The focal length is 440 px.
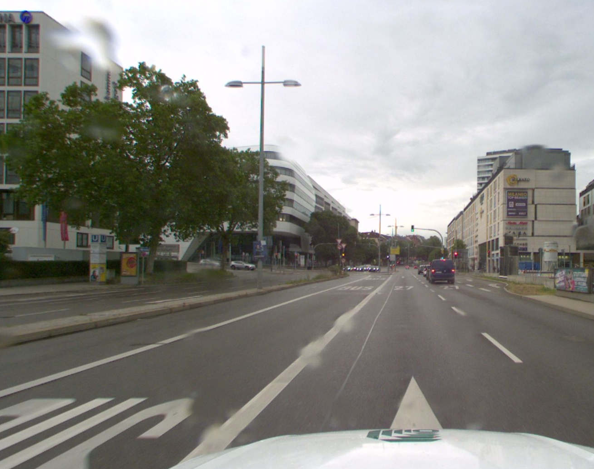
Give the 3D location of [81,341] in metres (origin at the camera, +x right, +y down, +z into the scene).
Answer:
(-4.38, 2.31, 10.57)

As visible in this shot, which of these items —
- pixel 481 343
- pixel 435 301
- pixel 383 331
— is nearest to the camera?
pixel 481 343

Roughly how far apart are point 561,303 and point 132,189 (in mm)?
30118

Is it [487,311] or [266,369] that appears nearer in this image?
[266,369]

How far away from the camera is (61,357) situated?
29.5 ft

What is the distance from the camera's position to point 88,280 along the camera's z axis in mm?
42676

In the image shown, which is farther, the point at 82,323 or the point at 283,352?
the point at 82,323

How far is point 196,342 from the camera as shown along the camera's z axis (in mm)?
9763

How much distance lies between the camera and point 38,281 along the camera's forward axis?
3775 cm

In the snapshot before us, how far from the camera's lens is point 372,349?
8.10 meters

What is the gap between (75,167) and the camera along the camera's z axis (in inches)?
1604

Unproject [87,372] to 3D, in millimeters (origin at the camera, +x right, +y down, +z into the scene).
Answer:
(-3028, 2094, 7446)

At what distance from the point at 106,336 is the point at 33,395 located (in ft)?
16.8

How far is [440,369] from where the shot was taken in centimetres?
618

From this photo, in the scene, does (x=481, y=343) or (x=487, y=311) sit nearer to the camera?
(x=481, y=343)

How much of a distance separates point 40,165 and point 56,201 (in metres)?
4.80

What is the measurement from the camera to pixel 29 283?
121 feet

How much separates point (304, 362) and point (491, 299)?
12947 millimetres

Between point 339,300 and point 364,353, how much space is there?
445 inches

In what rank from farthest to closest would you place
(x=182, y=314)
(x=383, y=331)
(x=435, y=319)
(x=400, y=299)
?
(x=400, y=299) → (x=182, y=314) → (x=435, y=319) → (x=383, y=331)

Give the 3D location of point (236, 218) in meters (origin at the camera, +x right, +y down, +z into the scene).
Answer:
(-6.33, -1.72, 54.39)

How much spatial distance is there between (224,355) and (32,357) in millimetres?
3378

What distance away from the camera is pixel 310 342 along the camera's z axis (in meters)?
9.05
